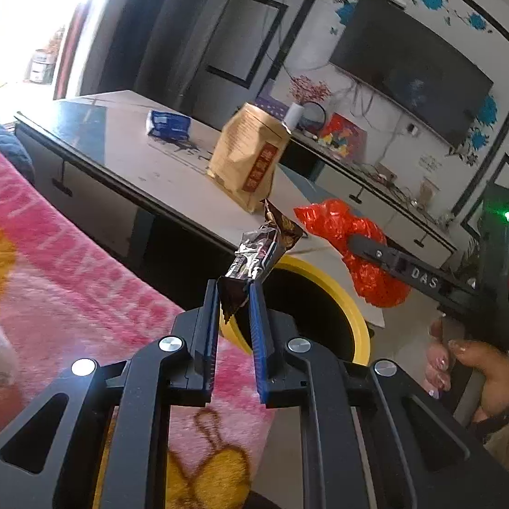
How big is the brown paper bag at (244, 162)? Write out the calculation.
Physical size ≈ 24.7 cm
Edge pixels: (231, 197), (265, 112)
Size in the image = √((265 − 231)² + (197 − 112)²) = 92 px
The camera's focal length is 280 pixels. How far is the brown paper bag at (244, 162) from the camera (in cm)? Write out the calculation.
Depth = focal length × physical size ÷ size in the image = 280 × 24.7 ÷ 92 = 75.2 cm
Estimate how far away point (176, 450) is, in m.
0.160
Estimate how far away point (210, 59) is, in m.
2.117
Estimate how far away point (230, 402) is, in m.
0.214
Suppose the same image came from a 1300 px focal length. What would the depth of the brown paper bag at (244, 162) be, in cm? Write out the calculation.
Depth = focal length × physical size ÷ size in the image = 1300 × 24.7 ÷ 92 = 349.0 cm
